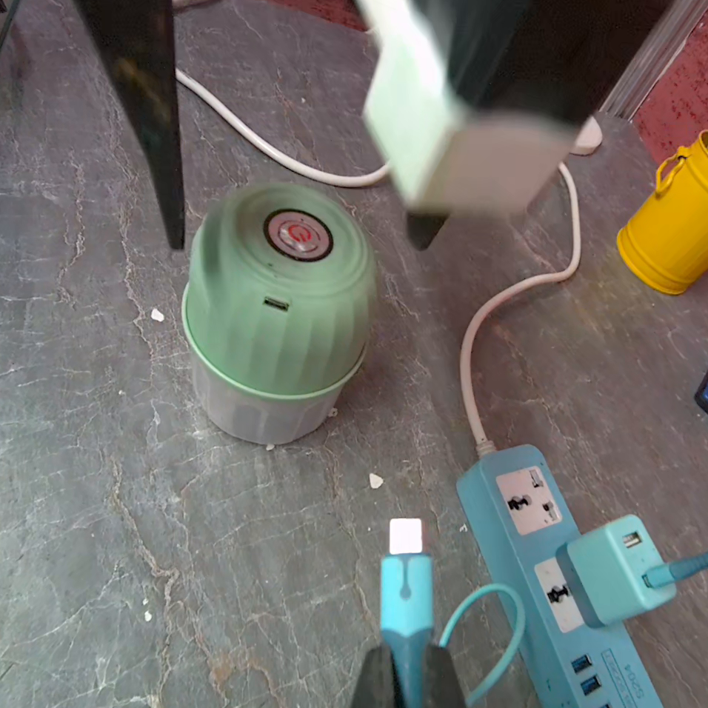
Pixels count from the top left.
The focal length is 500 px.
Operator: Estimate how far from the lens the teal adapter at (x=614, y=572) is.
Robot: about 9 inches
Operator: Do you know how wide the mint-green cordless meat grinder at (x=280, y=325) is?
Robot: about 3 inches
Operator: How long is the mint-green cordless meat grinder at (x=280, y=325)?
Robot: about 5 inches
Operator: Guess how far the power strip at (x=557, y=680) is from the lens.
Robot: about 10 inches
